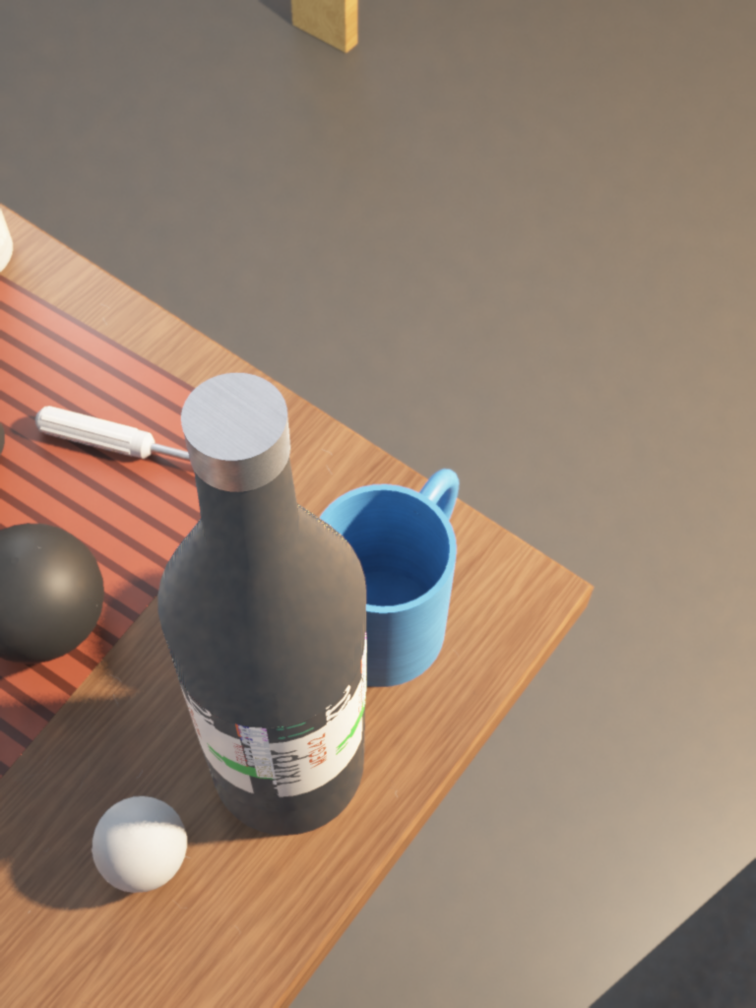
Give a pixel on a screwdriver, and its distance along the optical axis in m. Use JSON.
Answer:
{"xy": [101, 434], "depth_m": 0.680}

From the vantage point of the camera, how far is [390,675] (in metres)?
0.609

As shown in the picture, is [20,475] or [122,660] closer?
[122,660]

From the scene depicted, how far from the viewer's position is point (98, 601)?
0.602m

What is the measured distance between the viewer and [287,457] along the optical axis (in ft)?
1.163

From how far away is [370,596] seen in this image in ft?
2.112

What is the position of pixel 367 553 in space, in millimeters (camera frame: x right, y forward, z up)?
(-5, 631, -26)

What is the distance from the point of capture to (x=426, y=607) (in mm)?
555

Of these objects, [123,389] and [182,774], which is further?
[123,389]

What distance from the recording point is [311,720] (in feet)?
1.504

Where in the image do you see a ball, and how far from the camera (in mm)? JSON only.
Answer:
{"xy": [45, 593], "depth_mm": 575}

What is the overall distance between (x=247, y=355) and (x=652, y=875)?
3.173ft

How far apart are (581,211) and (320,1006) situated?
1.331 metres

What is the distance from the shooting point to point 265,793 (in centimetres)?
52.6

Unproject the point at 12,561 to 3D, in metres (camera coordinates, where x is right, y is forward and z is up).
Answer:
(-0.174, 0.576, -0.027)

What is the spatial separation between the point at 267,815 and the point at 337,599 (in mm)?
178

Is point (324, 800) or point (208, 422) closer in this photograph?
point (208, 422)

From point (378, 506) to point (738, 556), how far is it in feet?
4.107

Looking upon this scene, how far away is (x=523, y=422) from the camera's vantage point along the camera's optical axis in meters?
1.841
